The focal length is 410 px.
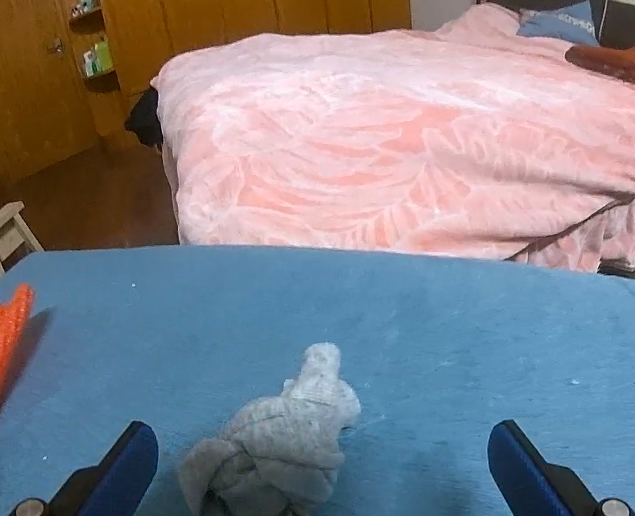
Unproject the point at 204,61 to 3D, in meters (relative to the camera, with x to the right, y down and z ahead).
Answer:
(-0.367, -0.657, 1.189)

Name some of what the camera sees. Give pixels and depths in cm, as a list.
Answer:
- gray rag (275, 463): 10.8 cm

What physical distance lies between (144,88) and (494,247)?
2740 mm

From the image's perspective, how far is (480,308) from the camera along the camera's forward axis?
208mm

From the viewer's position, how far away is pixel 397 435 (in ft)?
0.499

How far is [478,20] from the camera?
1.813 meters

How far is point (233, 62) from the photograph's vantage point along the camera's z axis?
1035mm

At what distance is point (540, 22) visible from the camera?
151.5cm

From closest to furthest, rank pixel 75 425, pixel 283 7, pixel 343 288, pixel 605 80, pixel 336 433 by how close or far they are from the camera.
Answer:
pixel 336 433, pixel 75 425, pixel 343 288, pixel 605 80, pixel 283 7

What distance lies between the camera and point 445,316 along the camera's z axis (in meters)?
0.206

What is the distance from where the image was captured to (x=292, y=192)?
375 millimetres

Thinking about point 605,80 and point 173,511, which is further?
point 605,80

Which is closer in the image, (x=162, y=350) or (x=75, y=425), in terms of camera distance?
(x=75, y=425)

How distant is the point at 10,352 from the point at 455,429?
249 mm

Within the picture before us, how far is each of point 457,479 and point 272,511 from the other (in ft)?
0.239

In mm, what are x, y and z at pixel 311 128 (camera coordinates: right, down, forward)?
(-7, -144, 433)

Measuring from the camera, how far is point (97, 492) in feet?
0.226

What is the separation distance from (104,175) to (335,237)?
238.6 centimetres
